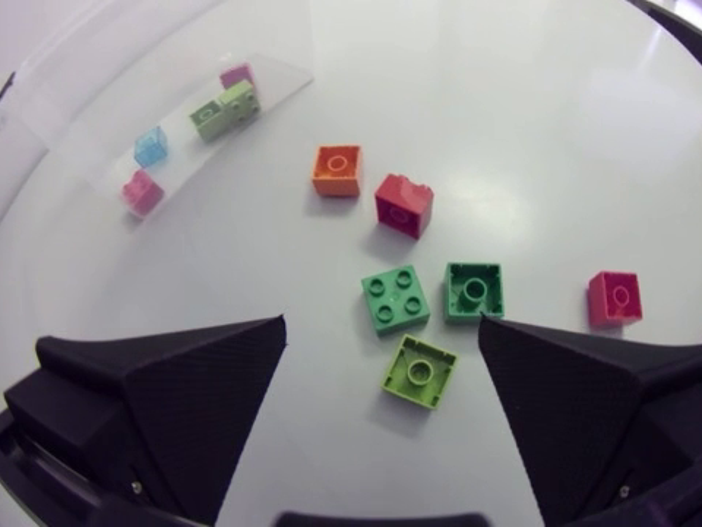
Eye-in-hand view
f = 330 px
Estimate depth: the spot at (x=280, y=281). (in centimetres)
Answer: 22
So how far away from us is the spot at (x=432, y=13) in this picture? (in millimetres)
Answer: 348
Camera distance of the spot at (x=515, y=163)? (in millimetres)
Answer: 229
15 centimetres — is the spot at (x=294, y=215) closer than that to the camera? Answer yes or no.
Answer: No.
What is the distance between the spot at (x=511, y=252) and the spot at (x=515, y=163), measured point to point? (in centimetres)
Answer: 8
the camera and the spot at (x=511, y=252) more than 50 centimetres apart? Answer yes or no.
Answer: No.
